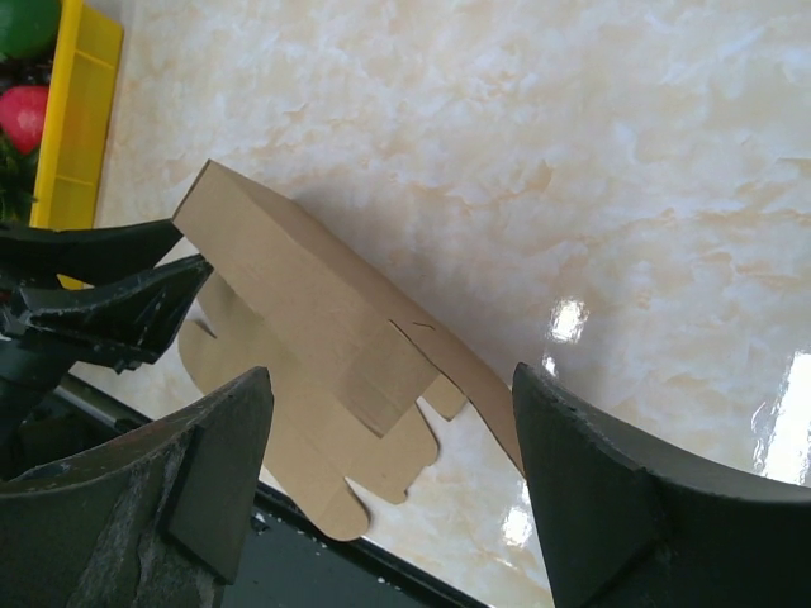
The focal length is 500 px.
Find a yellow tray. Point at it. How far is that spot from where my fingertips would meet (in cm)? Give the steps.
Where the fingertips would meet: pixel (392, 375), depth ~ 14.9 cm
Yellow tray: pixel (89, 43), depth ~ 49.1 cm
Forward = object depth - fingertip depth = 49.1 - 14.9 = 34.2 cm
Right of the fingertips ~ -31.2 cm
Down from the fingertips ~ -28.5 cm
Distance = sqrt(forward**2 + right**2 + down**2) = sqrt(34.2**2 + (-31.2)**2 + (-28.5)**2) = 54.4 cm
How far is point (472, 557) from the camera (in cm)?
32.8
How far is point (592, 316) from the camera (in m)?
0.30
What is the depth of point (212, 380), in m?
0.45
